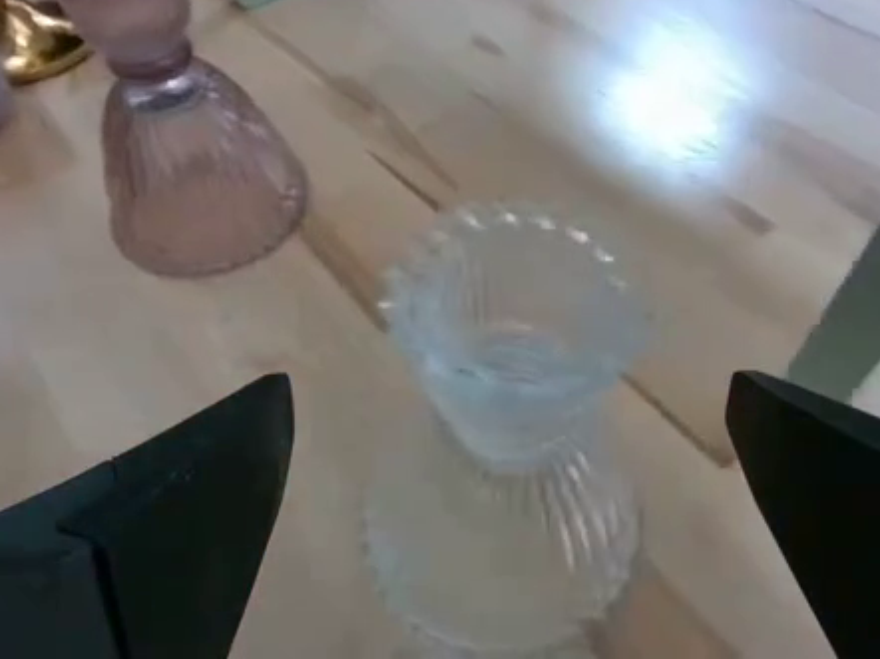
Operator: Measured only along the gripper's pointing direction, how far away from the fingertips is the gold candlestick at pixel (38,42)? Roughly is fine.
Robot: 21 cm
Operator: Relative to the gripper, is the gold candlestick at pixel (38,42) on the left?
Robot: yes
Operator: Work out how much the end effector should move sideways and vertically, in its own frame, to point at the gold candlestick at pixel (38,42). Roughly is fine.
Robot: left: 20 cm / up: 6 cm
